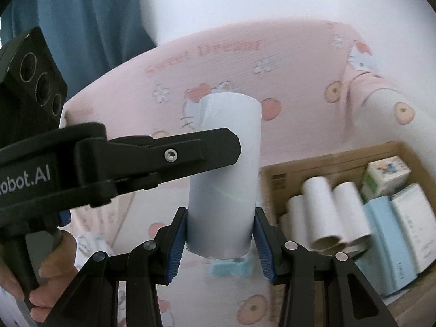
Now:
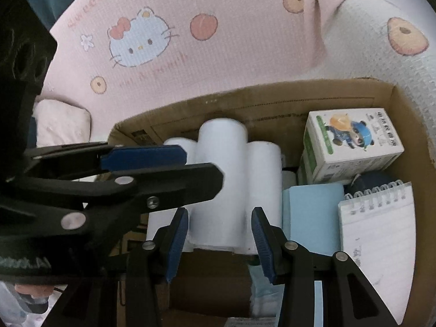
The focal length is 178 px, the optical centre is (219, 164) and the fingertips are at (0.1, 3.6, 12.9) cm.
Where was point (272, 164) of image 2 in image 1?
[355, 193]
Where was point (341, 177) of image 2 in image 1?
[387, 192]
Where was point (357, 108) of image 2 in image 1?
[386, 158]
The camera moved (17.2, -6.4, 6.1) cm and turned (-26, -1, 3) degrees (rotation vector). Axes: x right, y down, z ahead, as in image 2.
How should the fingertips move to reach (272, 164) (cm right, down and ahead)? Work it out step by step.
In image 1: (355, 193)
Lens distortion: too large to triangulate
Depth by eye ≈ 14.5 cm
Right of the camera ≈ 4.5 cm
Down from the camera ≈ 0.0 cm
From the fingertips = (right, down, depth) - fingertips = (4.5, 0.0, 14.5) - (0.1, 3.6, 12.9) = (4.4, -3.6, 1.6) cm
Between the fingers? no
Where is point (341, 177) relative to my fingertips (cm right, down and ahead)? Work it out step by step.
In image 1: (387, 192)
Lens distortion: too large to triangulate
Depth by eye ≈ 11.7 cm
Right of the camera ≈ 9.8 cm
Down from the camera ≈ 1.0 cm
From the fingertips = (right, down, depth) - fingertips = (9.8, 1.0, 11.7) - (0.1, 3.6, 12.9) = (9.7, -2.6, -1.2) cm
Between the fingers? no
